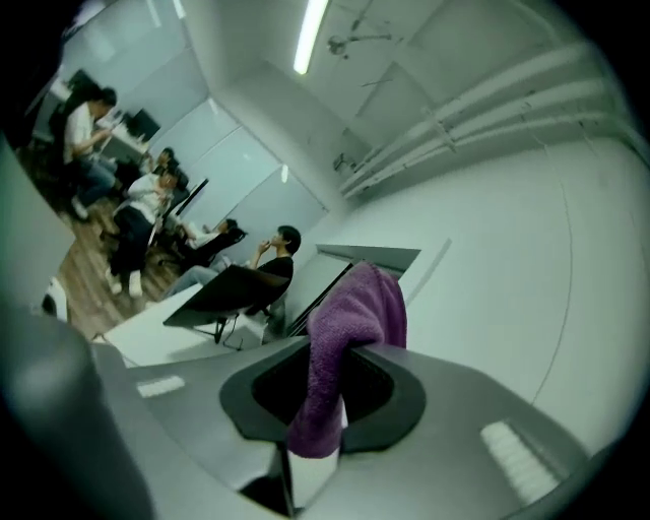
By my estimate, the spot at 220,132 is 7 ft from the camera.
By my estimate, the spot at 206,270 is 3 ft from the camera.
By my estimate, the spot at 370,146 is 8 ft from the camera.
By my estimate, the spot at 410,157 is 4 ft from the camera.
By my estimate, the spot at 229,189 is 8 ft from the camera.
